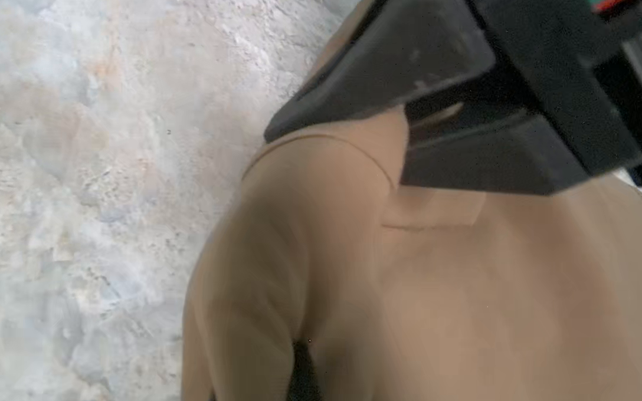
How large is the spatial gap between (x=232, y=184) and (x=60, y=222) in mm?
59

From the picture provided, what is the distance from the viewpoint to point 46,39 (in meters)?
0.120

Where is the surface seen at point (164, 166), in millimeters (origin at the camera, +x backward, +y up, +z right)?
(-134, 11, -56)

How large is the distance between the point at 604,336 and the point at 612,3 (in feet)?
0.637

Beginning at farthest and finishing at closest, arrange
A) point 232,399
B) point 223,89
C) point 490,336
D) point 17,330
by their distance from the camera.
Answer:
1. point 490,336
2. point 223,89
3. point 17,330
4. point 232,399

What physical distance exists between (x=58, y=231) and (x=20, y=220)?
0.011 m

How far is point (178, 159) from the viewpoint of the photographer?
13.7 centimetres

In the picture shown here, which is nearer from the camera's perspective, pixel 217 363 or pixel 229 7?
pixel 217 363

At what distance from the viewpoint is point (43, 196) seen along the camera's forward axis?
112mm

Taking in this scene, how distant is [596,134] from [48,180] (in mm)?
143

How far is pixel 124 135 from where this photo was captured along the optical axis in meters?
0.129

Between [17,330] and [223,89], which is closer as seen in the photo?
[17,330]

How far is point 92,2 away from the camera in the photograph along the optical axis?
5.19 inches

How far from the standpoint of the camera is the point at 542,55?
8.1cm

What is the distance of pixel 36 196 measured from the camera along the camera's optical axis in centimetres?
11.1

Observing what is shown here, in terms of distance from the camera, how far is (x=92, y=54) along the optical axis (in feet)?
0.420

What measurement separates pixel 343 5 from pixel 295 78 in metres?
0.060

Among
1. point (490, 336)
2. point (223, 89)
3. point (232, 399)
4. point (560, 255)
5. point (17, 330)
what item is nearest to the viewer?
point (232, 399)

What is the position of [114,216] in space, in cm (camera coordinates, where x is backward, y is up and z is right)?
(-12.2, -0.5, -6.7)

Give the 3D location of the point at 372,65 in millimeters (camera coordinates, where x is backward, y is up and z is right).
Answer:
(-98, 31, 12)

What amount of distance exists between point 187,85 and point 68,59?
0.043 metres

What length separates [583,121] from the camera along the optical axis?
0.088 meters

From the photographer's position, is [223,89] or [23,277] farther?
[223,89]
